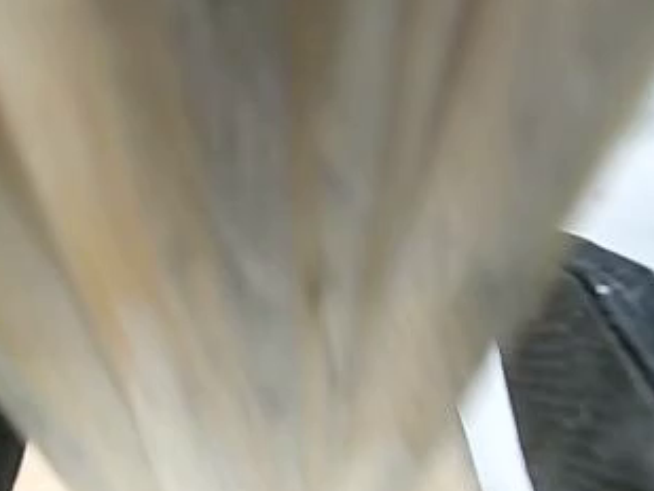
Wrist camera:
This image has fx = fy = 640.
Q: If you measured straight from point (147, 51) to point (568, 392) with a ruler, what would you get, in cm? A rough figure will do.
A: 6 cm
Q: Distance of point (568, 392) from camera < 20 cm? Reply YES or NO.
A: YES
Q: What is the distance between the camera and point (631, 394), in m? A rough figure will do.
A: 0.06 m
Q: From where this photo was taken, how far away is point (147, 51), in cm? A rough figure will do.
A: 4 cm
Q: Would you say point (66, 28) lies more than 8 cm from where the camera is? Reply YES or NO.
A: NO
